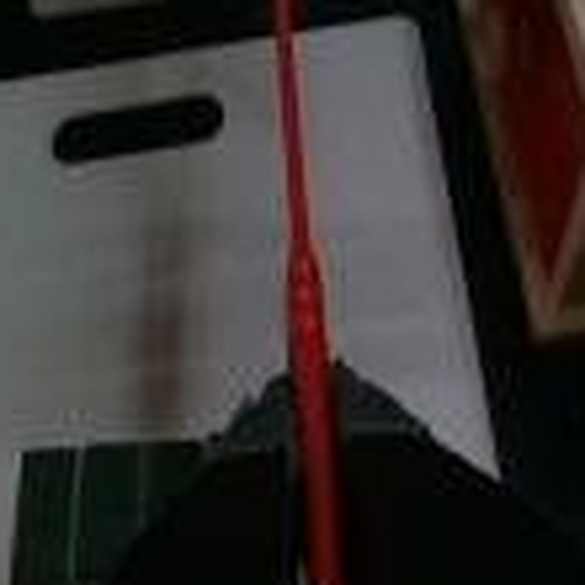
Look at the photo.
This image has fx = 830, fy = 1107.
Could you check if pixel column 119, row 358 is closer to the camera than 70 cm? Reply YES or NO.
=> YES.
Could you check if pixel column 103, row 470 is closer to the camera than 60 cm? Reply YES or NO.
=> YES.
Could you check if pixel column 98, row 66 is closer to the camera than 32 cm? Reply YES or NO.
=> NO.
